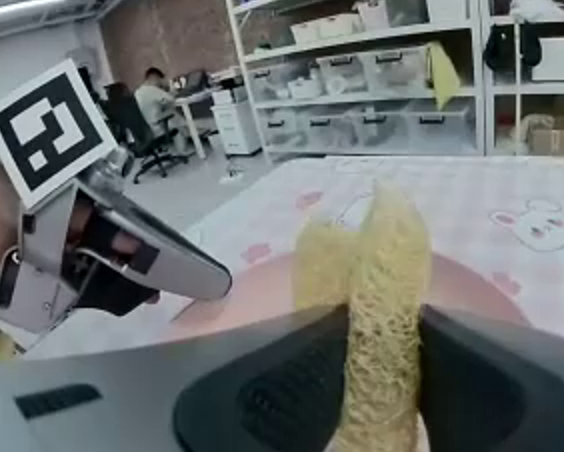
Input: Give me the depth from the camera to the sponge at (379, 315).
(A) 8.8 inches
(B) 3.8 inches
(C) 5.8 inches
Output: (B)
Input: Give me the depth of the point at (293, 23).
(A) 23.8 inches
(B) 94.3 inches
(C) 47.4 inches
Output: (B)
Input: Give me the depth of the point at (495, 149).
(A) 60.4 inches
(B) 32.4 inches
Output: (A)
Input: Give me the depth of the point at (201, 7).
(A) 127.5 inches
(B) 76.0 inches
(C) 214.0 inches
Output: (A)
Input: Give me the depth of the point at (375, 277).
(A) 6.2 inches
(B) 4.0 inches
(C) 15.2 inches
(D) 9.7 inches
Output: (B)
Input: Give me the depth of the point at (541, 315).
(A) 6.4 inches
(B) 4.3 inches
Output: (A)
